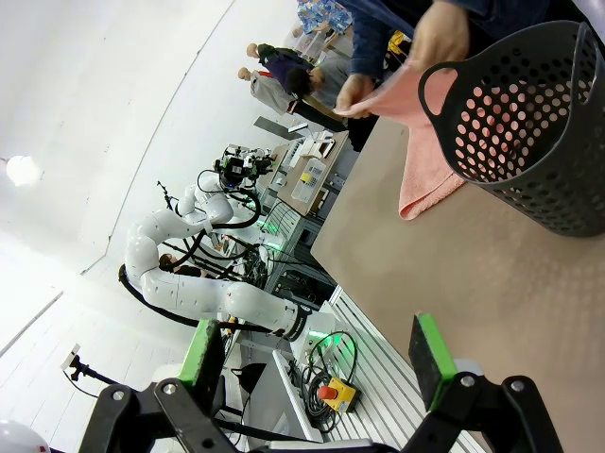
- what is distance of the point at [336, 260] to the camera
(Unit: m) A rough figure will do.
= 1.0
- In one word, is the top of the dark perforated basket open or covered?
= Open
- how far the point at [60, 192] from the spot seen at [308, 176]
(Unit: m) A rough figure will do.
= 3.2
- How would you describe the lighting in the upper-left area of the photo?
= Very bright and washed out
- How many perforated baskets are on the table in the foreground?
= There is one perforated basket on the table.
